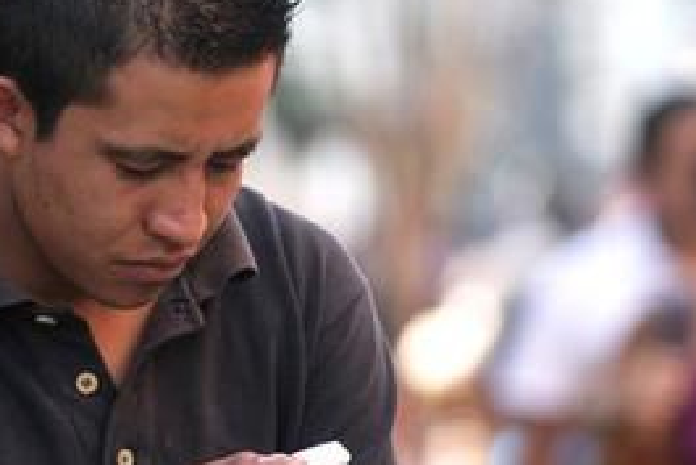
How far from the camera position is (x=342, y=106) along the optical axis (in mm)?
60470

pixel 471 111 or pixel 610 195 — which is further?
pixel 471 111

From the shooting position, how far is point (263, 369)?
23.2 ft

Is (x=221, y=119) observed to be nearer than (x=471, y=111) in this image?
Yes

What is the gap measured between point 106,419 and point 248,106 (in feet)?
1.26

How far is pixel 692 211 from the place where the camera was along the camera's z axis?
19.6 metres

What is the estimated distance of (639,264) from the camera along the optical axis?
19.9 metres

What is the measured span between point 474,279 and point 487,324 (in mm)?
37532

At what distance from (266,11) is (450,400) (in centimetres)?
1835

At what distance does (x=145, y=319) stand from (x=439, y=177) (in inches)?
1812

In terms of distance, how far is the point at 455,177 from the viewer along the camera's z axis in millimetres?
54168

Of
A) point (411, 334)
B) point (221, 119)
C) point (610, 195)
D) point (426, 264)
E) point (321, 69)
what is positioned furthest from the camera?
point (321, 69)

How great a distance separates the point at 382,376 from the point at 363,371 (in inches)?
3.0

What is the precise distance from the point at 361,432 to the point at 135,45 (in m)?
0.70

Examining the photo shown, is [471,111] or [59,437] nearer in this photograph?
[59,437]

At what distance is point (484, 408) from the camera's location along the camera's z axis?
20.5 metres

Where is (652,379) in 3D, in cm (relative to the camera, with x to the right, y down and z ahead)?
(70, 34, 1666)

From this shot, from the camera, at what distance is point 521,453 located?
18.4 m

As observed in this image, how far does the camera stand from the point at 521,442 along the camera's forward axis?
728 inches

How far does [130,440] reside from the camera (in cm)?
685

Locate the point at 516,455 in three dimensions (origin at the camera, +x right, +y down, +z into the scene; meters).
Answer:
(0.44, 0.58, 18.84)

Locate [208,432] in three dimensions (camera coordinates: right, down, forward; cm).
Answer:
(-13, 19, 698)

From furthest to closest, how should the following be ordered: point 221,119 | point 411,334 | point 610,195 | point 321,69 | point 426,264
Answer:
point 321,69 > point 426,264 > point 411,334 > point 610,195 > point 221,119
